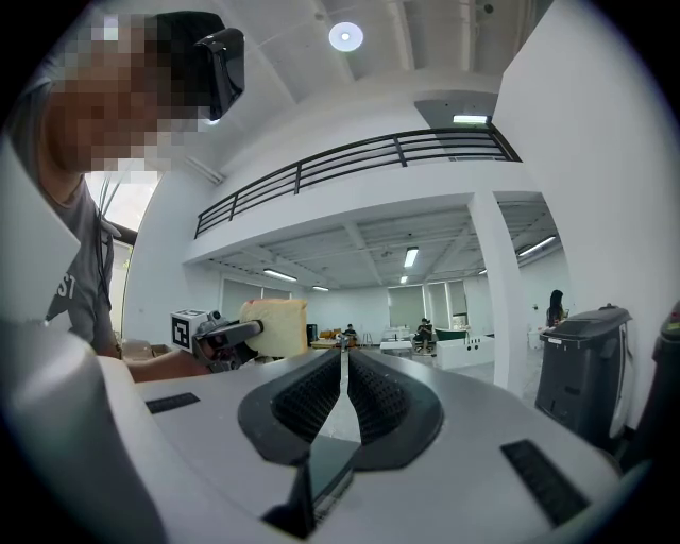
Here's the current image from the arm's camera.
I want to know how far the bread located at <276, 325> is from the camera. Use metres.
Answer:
Around 0.25 metres
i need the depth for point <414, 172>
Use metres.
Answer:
Around 1.47 metres
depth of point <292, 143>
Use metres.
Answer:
Around 2.68 metres
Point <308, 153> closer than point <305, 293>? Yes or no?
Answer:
Yes
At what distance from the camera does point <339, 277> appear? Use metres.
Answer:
Around 5.32 metres
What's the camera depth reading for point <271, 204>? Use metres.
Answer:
Around 2.02 metres
